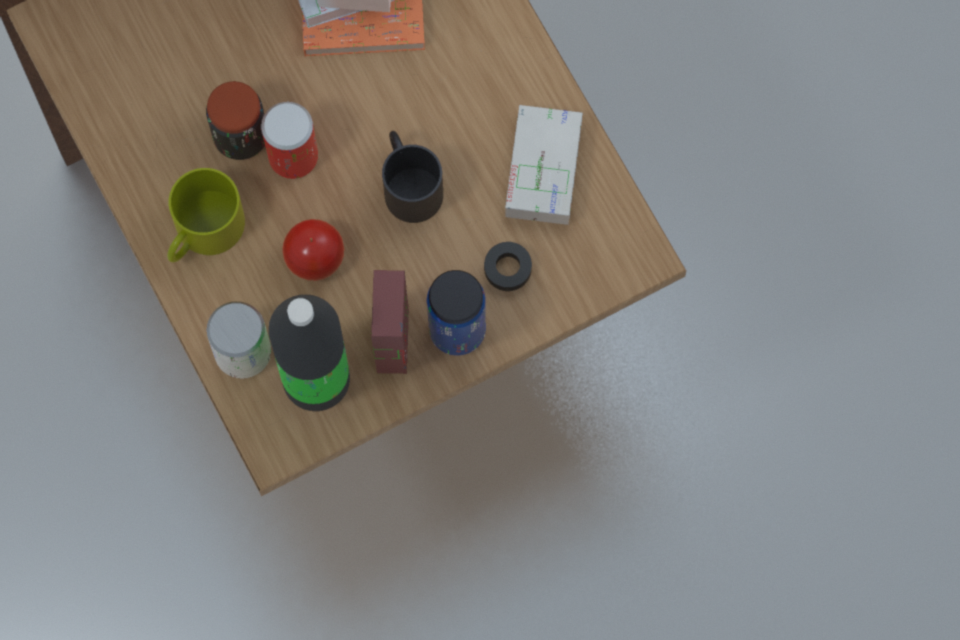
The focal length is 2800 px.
**Question:** How far into the scene is the spot at (58, 550), counting from the camera, in metres? Round it. Tell me briefly.
**Answer:** 4.2 metres, roughly.

**Question:** Can you tell how far the box at (390, 321) is from the camera, in metres? Round it. Tell me briefly.
**Answer:** Roughly 3.5 metres from the viewpoint.

**Question:** Guess how far the spot at (377, 564) is from the lens. (Unit: metres) Round it. Answer in a sentence.
**Answer:** The depth is 4.2 metres.

